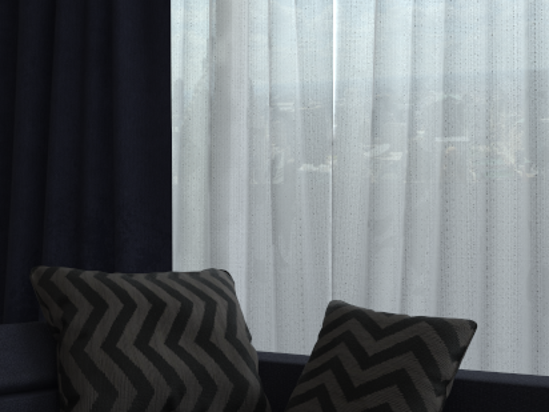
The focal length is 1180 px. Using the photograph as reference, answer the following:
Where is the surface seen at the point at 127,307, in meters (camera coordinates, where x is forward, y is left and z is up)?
(2.97, 0.37, -0.25)

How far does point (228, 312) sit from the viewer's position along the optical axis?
10.2 feet

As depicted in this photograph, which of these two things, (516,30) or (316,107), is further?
(316,107)

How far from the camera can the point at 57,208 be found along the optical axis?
426cm

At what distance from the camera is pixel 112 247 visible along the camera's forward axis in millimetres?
4234

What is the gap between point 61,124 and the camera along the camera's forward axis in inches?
168

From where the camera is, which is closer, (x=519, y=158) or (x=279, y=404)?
(x=279, y=404)

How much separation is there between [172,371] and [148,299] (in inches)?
8.1

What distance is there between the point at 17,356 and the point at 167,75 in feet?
4.85

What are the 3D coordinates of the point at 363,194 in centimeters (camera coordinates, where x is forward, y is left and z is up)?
(378, -28, 4)

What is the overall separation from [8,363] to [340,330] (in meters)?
0.82

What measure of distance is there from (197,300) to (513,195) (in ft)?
3.44

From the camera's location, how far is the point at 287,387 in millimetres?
3114

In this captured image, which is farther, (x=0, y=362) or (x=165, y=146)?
(x=165, y=146)

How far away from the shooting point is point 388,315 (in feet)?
9.71

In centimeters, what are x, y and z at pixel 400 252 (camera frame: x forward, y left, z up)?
(370, -39, -14)

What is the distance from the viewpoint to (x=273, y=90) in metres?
3.86

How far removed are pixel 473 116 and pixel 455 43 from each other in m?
0.23

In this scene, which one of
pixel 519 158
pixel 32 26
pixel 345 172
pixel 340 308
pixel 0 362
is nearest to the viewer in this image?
pixel 0 362

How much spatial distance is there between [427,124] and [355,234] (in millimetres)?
418

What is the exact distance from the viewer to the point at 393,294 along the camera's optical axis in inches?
146

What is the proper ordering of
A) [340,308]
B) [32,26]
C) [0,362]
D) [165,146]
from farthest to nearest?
[32,26] > [165,146] > [340,308] > [0,362]

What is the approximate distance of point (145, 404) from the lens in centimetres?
285
